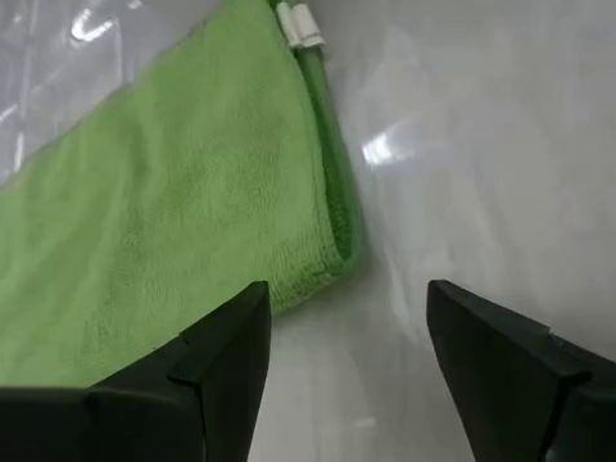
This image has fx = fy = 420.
point (285, 438) depth (centimetres): 13.6
viewer distance to point (404, 374) (centimetres): 12.2
point (36, 250) or point (451, 412) in front: point (451, 412)
